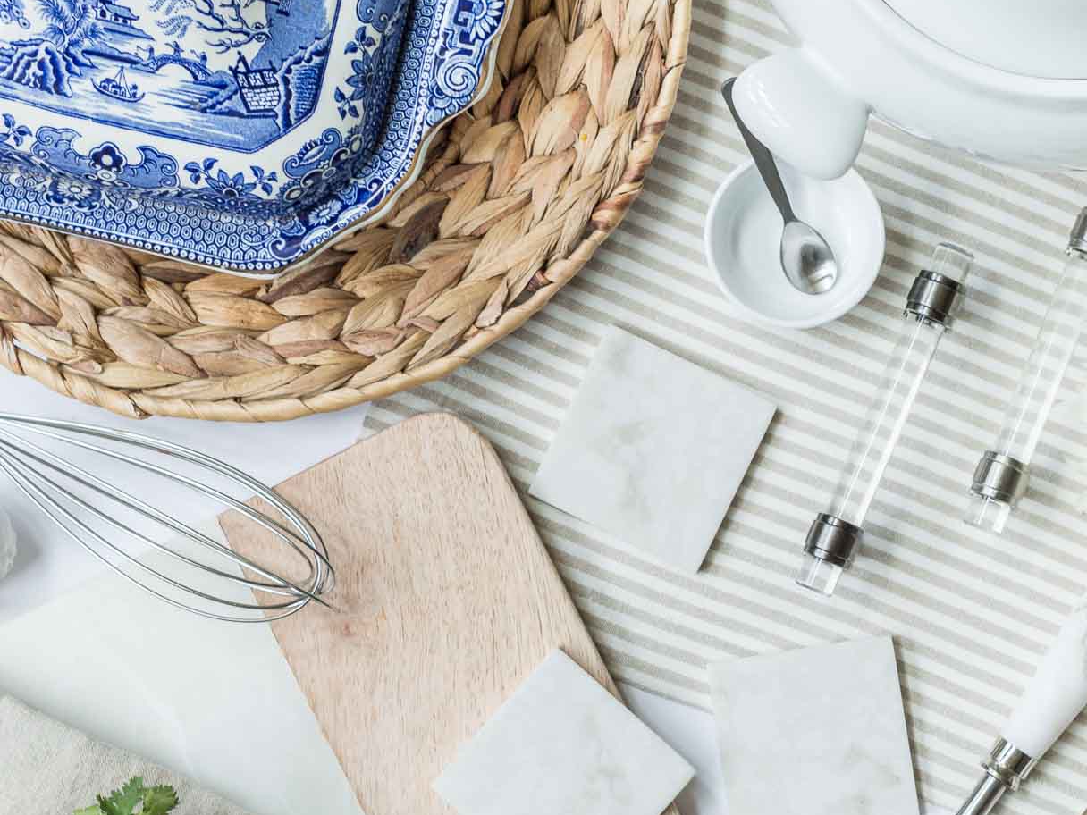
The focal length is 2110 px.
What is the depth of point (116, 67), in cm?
76.5
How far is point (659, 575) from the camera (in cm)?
93.8
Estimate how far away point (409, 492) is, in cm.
92.9
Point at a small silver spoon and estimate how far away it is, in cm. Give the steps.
Pixel: (796, 231)
Edges: (724, 82), (824, 294)
Apparent size = √((824 − 724)² + (294 − 82)²) = 234 px
Physical size ≈ 10.1 cm
Depth = focal length × physical size / apparent size = 2110 × 10.1 / 234 = 91.1 cm
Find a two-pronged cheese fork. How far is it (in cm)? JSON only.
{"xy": [999, 776], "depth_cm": 91.8}
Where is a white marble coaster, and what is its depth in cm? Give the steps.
Pixel: (565, 777)
Edges: (434, 780), (686, 784)
Apparent size = √((686 − 434)² + (784 − 780)²) = 252 px
Physical size ≈ 11.1 cm
Depth = focal length × physical size / apparent size = 2110 × 11.1 / 252 = 92.9 cm
